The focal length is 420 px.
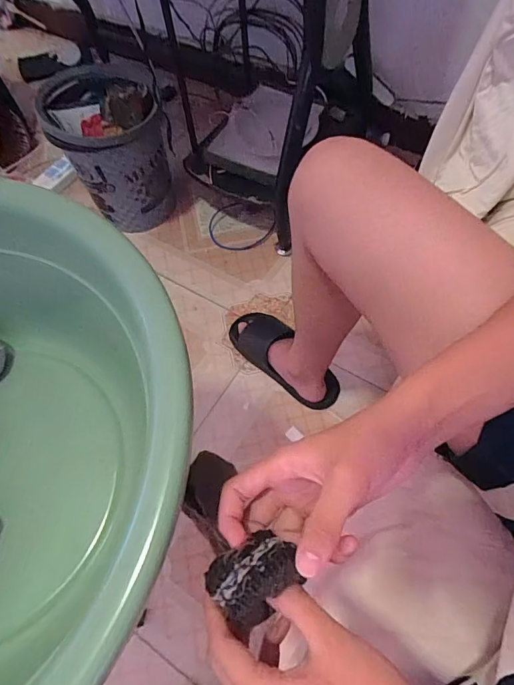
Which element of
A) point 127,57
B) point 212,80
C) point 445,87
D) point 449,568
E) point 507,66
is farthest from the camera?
point 127,57

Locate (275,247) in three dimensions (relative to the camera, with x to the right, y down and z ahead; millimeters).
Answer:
(52, -260, 1135)

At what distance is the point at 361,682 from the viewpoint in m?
0.224

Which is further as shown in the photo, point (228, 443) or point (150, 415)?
point (228, 443)

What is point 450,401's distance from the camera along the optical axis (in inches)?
11.43

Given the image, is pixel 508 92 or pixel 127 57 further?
pixel 127 57

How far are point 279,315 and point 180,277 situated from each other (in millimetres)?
294

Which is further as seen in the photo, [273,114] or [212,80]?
[212,80]

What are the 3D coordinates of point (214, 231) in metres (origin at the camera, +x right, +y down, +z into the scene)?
(-0.119, -0.313, 1.175)

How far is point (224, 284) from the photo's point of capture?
108.3cm

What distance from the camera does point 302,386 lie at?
2.750ft

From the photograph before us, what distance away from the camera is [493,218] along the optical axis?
2.073ft

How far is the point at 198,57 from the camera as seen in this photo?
1.460m

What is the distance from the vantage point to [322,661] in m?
0.229

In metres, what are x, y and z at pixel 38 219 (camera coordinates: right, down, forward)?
(-0.184, -0.104, 0.352)

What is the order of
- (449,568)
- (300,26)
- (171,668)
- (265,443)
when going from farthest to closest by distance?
(300,26) → (265,443) → (171,668) → (449,568)

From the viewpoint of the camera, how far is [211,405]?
878 mm

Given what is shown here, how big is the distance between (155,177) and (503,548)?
1068mm

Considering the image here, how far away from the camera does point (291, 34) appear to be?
1282mm

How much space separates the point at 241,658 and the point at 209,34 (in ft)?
5.700

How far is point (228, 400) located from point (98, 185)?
25.39 inches

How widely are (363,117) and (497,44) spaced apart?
725 mm

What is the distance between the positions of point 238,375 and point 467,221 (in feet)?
2.029
